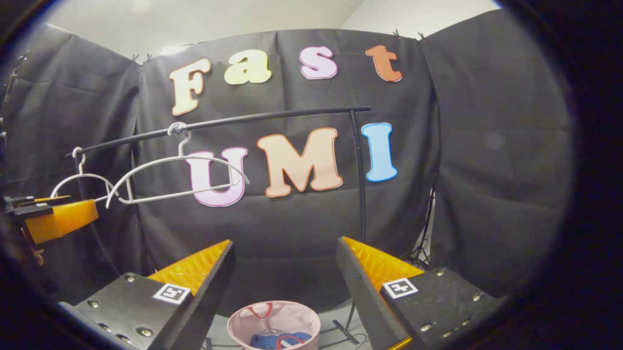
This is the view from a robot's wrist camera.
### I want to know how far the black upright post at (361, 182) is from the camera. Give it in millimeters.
519mm

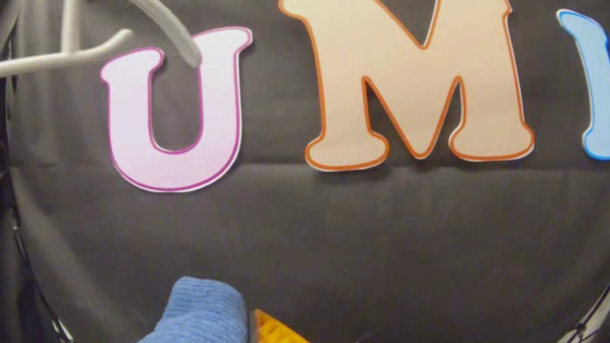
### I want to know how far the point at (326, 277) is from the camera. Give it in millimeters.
434mm

